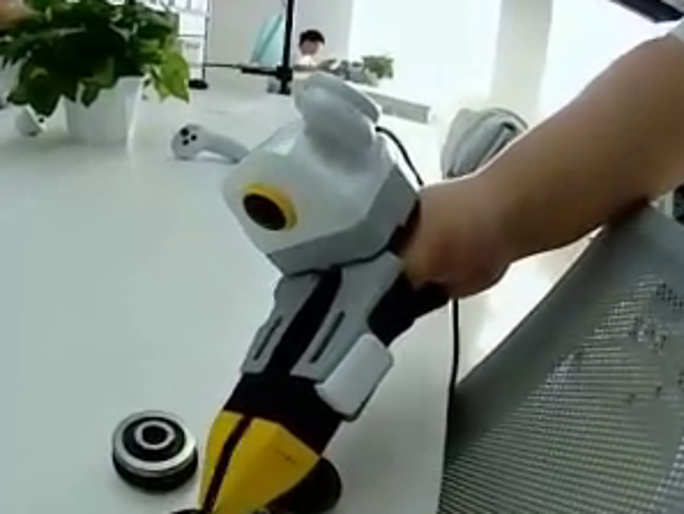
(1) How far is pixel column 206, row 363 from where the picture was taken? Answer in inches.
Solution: 12.0
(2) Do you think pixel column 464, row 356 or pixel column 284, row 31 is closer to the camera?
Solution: pixel column 464, row 356
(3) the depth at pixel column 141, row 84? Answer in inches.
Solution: 31.4
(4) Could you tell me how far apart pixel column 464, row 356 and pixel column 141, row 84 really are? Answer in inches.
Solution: 28.4
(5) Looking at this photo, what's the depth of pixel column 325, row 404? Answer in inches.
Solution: 7.5
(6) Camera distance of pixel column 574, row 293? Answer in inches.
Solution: 11.8
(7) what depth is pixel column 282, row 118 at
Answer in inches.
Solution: 51.8
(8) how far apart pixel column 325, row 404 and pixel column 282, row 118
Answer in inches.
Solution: 48.0
